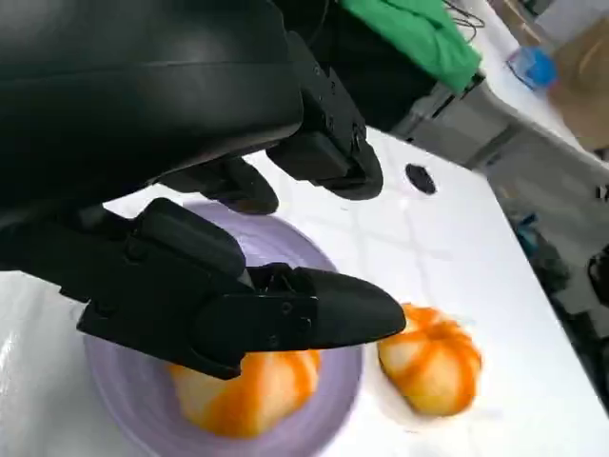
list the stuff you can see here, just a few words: black robot hand, purple plate, two orange-striped round objects, white table, green cloth
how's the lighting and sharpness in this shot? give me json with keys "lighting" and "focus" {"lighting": "bright, with the white table looking washed out", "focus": "a bit soft and blurry"}
Next, the distance between the plate at pixel <125, 376> and point <581, 146>. [mm] Digits only. 1058
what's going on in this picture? a black robotic hand hovers over a purple plate holding an orange and cream striped round object, with a similar one sitting beside it on a white table.
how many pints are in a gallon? there are 8 pints in a gallon.
Which of the two, the plate at pixel <125, 376> or point <516, 108>, is further from the camera? point <516, 108>
